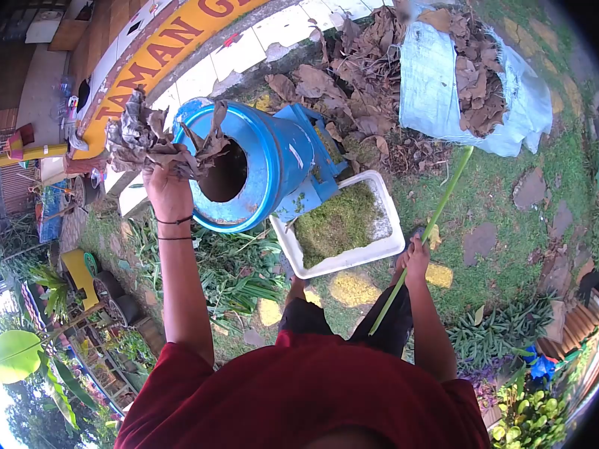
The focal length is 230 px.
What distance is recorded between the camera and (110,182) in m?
1.596

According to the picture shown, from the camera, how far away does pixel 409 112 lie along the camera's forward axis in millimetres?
722

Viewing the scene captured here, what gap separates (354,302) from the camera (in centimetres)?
140.4

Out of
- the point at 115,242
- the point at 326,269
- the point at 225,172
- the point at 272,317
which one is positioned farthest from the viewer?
the point at 115,242

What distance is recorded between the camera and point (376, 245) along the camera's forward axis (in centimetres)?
118.9

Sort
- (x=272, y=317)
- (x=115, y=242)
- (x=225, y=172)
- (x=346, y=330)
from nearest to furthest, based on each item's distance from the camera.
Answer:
(x=225, y=172)
(x=346, y=330)
(x=272, y=317)
(x=115, y=242)

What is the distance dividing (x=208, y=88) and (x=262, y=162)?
40.06 inches

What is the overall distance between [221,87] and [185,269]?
45.18 inches

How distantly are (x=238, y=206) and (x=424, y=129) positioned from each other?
830 millimetres

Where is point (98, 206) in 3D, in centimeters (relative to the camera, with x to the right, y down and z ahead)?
(-220.0, -21.9, 180.7)

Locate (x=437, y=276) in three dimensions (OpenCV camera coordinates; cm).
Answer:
(83.0, 30.5, 117.2)

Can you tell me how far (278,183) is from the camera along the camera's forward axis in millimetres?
471

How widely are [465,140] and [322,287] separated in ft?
3.854

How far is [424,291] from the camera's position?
472 mm

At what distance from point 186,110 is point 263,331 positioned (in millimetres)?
1635

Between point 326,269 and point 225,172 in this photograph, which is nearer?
point 225,172

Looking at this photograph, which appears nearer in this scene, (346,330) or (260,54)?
(260,54)

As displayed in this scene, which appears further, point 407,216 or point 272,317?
point 272,317

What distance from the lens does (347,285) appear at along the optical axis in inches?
54.32

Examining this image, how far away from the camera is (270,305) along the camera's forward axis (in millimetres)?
1603

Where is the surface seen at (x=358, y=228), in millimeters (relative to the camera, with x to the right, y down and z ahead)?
(321, 20, 1229)

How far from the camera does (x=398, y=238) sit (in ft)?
3.551

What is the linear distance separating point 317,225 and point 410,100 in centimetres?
76.9
